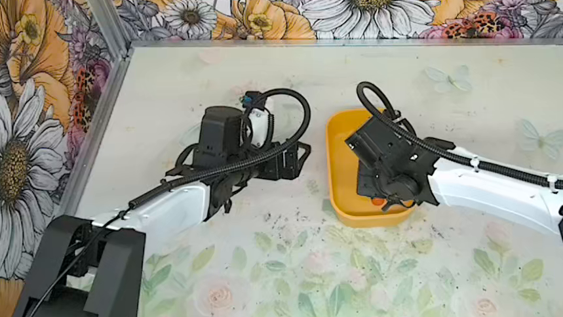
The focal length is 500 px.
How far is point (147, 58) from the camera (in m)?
1.22
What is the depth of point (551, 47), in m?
1.26
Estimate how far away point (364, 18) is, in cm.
123.3
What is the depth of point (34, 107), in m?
0.93
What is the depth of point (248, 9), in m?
1.21
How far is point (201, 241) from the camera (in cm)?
91.2
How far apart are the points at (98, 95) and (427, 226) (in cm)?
82.3
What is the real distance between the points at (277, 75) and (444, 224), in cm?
51.0
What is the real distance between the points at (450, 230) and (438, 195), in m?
0.33
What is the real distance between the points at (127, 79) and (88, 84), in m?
0.08
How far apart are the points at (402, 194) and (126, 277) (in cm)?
35.1
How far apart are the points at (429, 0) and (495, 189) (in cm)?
70.3
